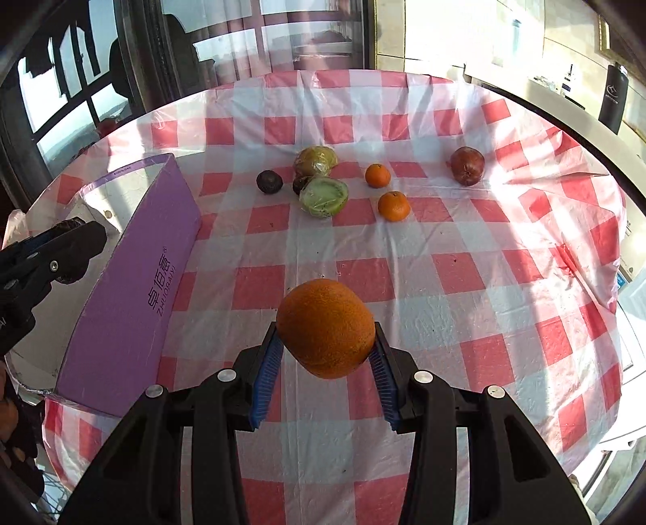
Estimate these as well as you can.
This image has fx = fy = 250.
Please determine how far apart point (363, 399) and point (197, 151) are.
(1) 465 millimetres
(2) 987 millimetres
Answer: 1
Work out how far point (363, 399) is from the camera's viewpoint.
(1) 127 millimetres
(2) 186 millimetres
Answer: 2
Kindly provide the distance between point (369, 176) and point (487, 367).
(1) 83 millimetres
(2) 44 millimetres
(3) 294 millimetres
(4) 156 millimetres
Answer: 3
